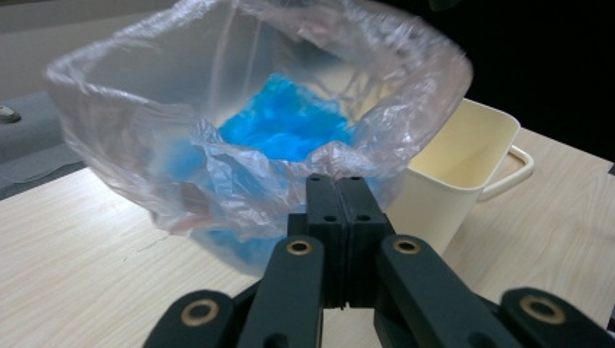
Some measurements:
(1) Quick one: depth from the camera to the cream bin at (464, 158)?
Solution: 0.383 meters
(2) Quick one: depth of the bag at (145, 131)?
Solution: 0.135 meters
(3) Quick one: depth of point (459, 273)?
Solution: 0.349 meters
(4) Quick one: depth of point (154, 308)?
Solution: 0.310 meters
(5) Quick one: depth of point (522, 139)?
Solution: 0.552 meters
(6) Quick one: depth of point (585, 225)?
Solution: 0.407 meters
